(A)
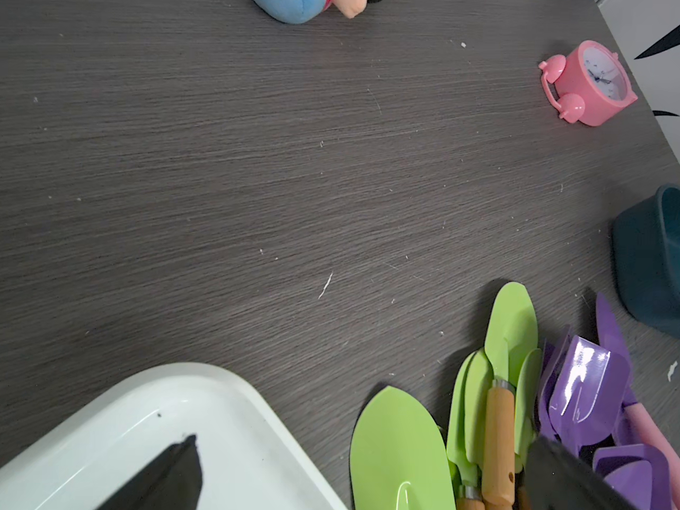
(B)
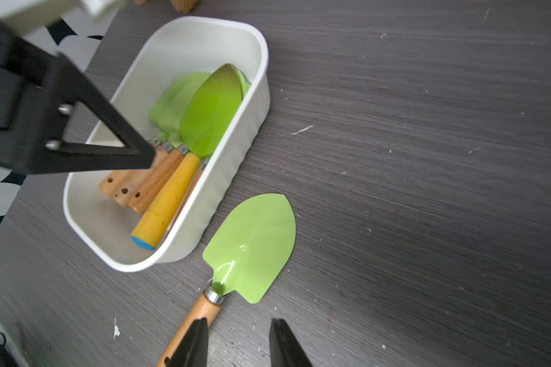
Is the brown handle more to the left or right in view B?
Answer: left
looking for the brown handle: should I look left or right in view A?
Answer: right
